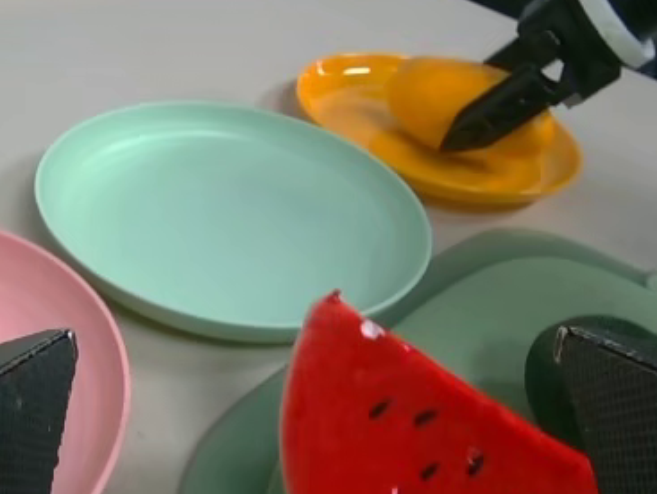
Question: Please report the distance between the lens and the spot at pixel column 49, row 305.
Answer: 26.0 cm

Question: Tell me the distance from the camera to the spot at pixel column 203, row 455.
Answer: 23.2 cm

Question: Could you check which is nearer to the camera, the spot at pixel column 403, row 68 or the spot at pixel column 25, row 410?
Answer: The spot at pixel column 25, row 410

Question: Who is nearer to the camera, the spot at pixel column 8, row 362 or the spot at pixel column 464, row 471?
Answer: The spot at pixel column 8, row 362

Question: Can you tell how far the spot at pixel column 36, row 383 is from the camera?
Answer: 8.3 cm

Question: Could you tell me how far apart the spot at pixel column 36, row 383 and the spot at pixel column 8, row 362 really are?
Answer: 0.7 cm

